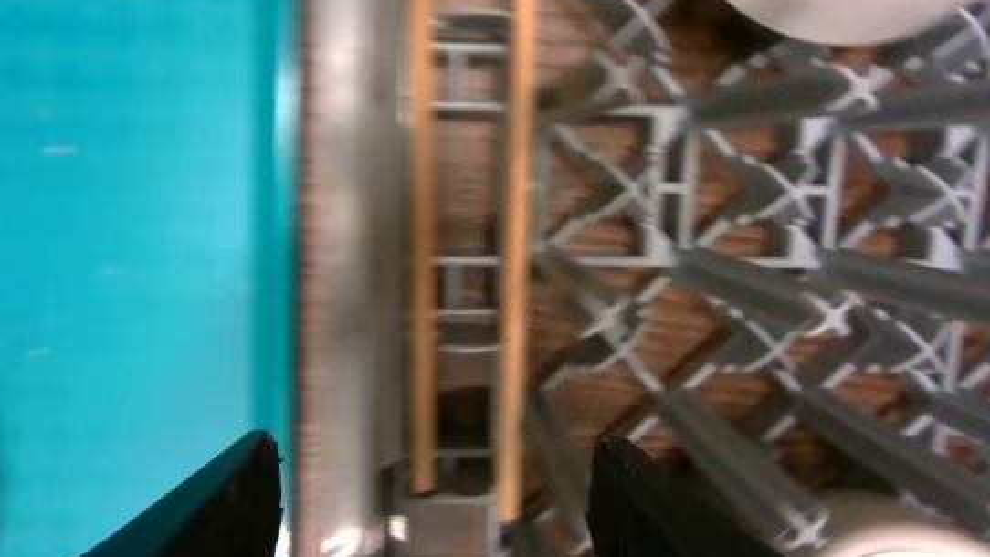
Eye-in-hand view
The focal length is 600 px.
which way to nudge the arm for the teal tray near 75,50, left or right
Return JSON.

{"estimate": "left"}

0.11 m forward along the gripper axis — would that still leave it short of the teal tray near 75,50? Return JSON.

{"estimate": true}

